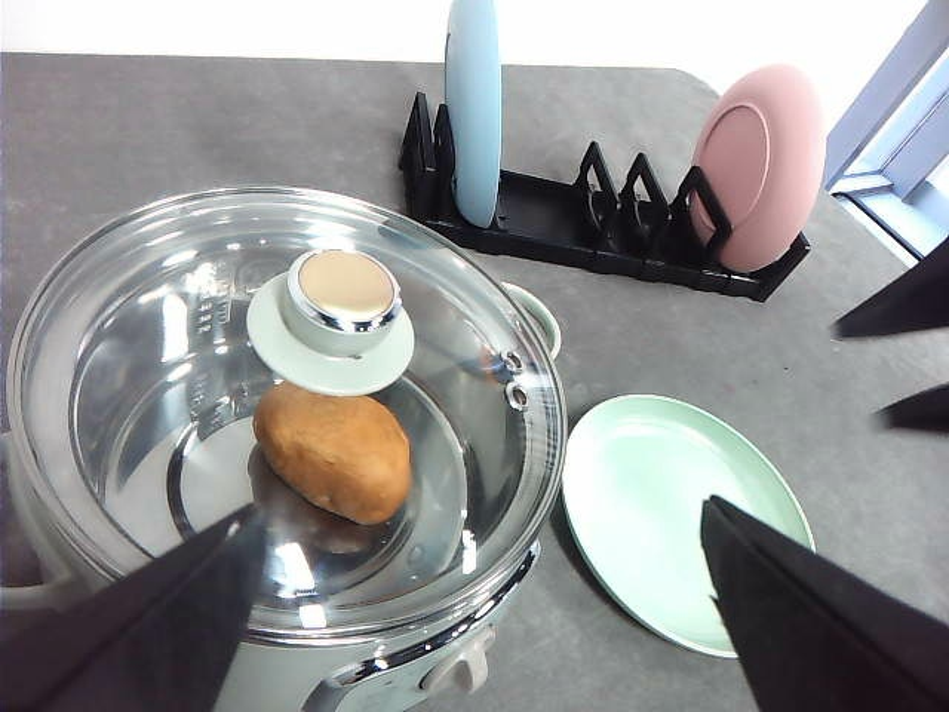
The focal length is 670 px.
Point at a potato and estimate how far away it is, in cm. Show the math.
Location: (337, 448)
Edges: (253, 415), (411, 479)
Span in the image = √((411 - 253)² + (479 - 415)²) = 170 px
Actual span ≈ 9.0 cm
Depth = focal length × actual span / span in the image = 670 × 9.0 / 170 = 35.5 cm
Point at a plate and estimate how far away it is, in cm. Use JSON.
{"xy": [647, 456], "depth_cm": 54.3}
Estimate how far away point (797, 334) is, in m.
0.734
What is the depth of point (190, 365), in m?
0.373
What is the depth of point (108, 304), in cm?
31.5
